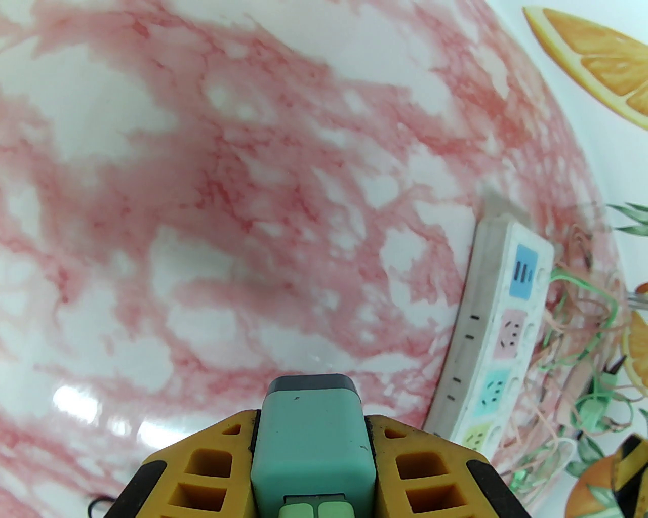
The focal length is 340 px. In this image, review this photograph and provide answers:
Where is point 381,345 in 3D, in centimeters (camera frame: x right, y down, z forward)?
(3.8, 4.7, 18.5)

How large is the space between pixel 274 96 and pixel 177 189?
61 mm

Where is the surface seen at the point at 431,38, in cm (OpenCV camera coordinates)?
(7.9, -15.0, 18.2)

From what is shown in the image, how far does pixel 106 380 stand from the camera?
12.3cm

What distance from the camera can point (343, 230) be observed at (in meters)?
0.167

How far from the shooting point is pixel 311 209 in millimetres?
158

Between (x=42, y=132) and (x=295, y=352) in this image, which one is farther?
(x=295, y=352)

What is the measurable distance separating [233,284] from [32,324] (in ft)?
0.321

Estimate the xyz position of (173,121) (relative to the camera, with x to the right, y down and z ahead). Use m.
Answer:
(-0.059, -0.059, 0.126)

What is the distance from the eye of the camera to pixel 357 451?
0.202 feet

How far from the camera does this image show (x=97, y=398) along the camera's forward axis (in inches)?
4.77

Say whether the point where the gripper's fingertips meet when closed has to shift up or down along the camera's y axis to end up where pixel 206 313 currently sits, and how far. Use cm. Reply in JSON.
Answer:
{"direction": "up", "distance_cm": 2.3}

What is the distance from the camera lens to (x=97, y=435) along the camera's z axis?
0.396 ft

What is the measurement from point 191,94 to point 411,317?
165 mm

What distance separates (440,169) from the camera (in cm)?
19.2

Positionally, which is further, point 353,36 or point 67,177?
point 353,36

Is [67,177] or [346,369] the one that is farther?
[346,369]

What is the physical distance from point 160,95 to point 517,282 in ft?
0.740

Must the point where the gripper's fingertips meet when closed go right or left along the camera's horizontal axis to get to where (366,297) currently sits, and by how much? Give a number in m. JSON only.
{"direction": "right", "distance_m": 0.033}

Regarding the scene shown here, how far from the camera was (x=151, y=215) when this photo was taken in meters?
0.127

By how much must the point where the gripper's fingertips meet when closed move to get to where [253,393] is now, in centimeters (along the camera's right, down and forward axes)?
(-2.4, 1.8, 6.3)

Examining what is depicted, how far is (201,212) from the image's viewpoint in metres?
0.137

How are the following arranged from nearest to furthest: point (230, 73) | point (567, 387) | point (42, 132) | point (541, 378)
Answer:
point (42, 132)
point (230, 73)
point (541, 378)
point (567, 387)

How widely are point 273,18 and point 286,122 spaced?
6.0 cm

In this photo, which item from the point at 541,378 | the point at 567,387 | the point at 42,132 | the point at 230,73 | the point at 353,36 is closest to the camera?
the point at 42,132

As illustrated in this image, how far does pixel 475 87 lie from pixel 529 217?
4.66 inches

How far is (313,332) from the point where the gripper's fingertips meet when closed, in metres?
0.074
